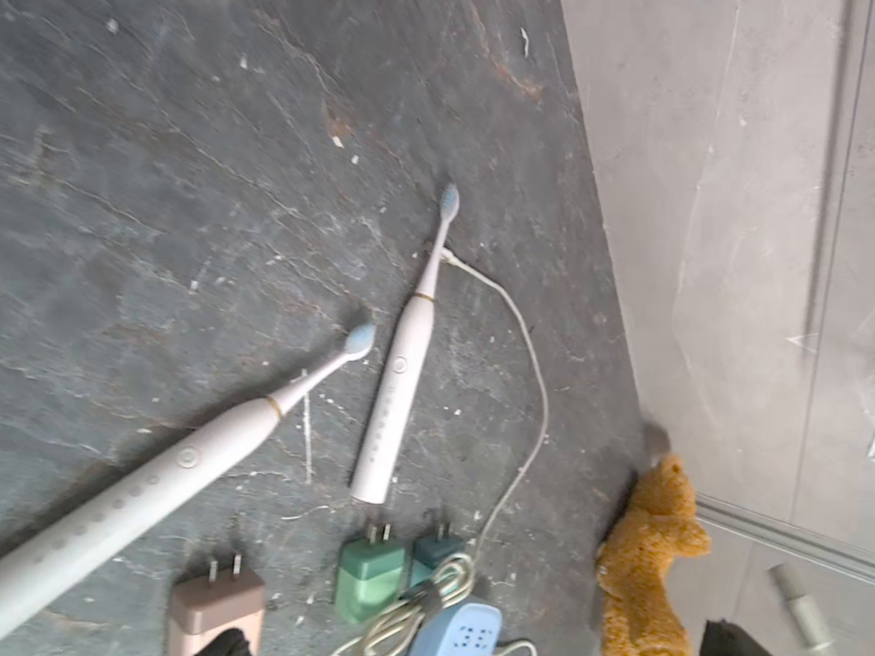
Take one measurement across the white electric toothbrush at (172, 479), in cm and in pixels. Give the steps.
Physical size ≈ 2.3 cm
Edge pixels: (156, 456), (187, 499)
Size in pixels = √((187 − 156)² + (499 − 456)²) = 53 px
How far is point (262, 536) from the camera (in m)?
0.296
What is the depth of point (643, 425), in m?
0.819
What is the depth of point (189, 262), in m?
0.237
